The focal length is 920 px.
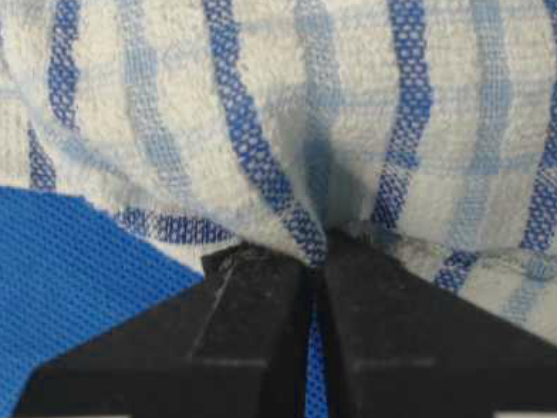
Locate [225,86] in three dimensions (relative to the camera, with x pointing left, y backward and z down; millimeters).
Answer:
(7, -125, -17)

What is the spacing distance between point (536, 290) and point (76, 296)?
0.278 ft

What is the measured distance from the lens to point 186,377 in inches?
3.36

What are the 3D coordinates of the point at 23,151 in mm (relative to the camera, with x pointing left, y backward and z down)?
(43, -158, -10)

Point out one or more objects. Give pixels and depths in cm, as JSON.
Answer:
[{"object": "towel", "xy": [345, 41], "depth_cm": 12.8}]

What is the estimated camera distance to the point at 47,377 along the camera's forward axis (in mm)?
86

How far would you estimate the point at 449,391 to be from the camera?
8.2cm

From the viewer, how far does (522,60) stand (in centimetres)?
13.2

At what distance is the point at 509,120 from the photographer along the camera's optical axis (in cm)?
13.5

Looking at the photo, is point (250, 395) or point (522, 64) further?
point (522, 64)

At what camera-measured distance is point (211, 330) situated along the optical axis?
99 mm

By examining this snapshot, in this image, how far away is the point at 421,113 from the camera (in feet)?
0.428

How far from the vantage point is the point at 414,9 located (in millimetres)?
128

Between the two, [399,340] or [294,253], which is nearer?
[399,340]

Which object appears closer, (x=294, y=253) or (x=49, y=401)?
(x=49, y=401)

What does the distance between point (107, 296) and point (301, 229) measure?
5.9 cm

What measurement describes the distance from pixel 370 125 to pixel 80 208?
69 millimetres

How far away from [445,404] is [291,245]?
5.5cm
